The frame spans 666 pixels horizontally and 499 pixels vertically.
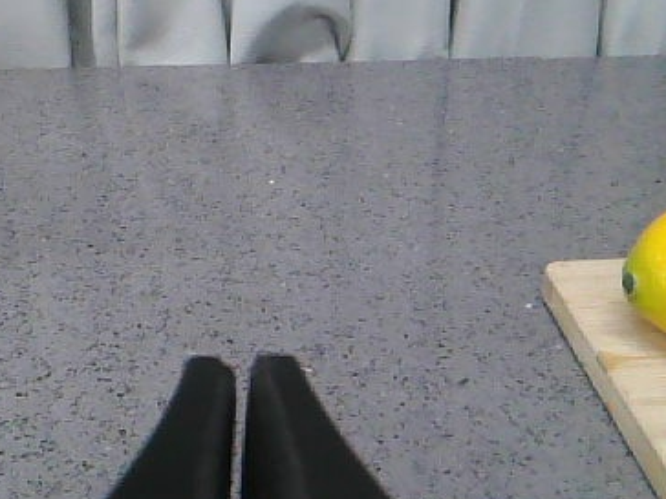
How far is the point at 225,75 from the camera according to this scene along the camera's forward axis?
0.691 metres

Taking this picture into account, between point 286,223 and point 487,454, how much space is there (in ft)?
0.619

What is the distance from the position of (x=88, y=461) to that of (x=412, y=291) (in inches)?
7.13

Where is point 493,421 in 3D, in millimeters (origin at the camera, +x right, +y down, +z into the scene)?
(64, 69, 386)

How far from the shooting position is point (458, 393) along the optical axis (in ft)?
1.308

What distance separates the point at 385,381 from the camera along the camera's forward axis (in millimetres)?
403

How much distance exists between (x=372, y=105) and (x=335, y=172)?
110 mm

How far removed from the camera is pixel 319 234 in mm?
500

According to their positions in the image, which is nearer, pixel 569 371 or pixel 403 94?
pixel 569 371

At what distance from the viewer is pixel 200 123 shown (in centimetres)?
61.8

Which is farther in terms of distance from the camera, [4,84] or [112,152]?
[4,84]

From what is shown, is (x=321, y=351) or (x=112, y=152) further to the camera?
(x=112, y=152)

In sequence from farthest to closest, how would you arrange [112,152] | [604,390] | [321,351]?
[112,152], [321,351], [604,390]

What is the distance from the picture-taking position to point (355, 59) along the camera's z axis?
732mm

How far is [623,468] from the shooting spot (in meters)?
0.368

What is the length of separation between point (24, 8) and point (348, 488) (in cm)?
66.7

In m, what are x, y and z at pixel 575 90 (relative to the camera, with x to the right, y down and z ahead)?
(0.178, -0.119, 0.683)

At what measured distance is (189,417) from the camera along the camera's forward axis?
0.095 m

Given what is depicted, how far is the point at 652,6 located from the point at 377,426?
495 mm

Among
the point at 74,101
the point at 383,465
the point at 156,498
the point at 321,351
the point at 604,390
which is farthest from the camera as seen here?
the point at 74,101

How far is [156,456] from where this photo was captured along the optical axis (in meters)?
0.088

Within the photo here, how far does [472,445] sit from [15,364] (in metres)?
0.200

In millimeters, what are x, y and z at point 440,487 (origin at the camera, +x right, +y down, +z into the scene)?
(39, 88, 355)
